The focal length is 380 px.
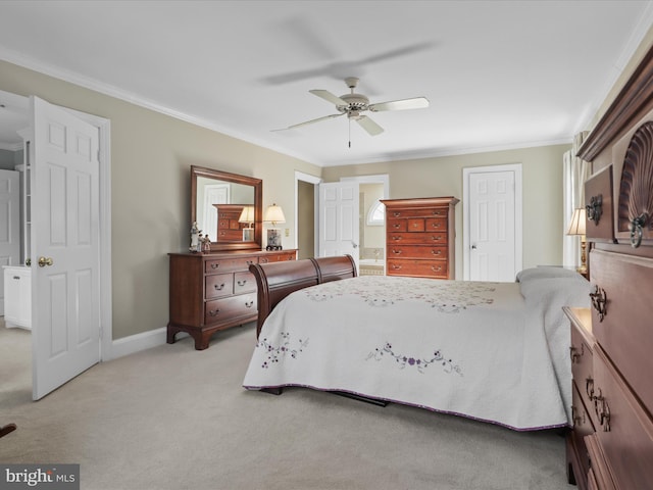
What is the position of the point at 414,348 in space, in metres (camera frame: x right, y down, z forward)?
(0.54, 0.63, 2.35)

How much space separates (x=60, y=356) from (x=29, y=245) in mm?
3060

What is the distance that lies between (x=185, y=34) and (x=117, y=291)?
236 cm

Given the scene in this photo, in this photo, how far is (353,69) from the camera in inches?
125

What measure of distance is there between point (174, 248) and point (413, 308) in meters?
2.86

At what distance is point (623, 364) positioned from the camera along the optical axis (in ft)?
2.54

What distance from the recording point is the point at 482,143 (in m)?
5.66

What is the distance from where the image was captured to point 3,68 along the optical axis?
9.28ft

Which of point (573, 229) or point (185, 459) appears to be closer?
point (185, 459)

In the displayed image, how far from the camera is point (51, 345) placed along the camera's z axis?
9.23 feet

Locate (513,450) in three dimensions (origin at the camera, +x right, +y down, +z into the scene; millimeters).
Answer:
(972, 1067, 1994)

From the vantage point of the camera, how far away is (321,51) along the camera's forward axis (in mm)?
2867

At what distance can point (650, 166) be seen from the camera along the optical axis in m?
0.64

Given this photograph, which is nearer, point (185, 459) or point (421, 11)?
point (185, 459)

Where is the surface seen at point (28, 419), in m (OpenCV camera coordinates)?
(-1.84, 1.07, 2.37)

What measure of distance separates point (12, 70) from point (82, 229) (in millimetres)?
1256

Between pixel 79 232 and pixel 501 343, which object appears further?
pixel 79 232

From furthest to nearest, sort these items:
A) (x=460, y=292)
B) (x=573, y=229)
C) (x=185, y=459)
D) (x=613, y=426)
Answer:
(x=573, y=229) → (x=460, y=292) → (x=185, y=459) → (x=613, y=426)

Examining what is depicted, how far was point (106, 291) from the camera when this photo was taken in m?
3.51

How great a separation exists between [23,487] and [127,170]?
2754 millimetres

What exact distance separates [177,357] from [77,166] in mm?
1864

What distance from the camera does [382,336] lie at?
2.45 metres

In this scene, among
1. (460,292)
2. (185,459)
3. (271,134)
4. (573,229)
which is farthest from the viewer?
(271,134)
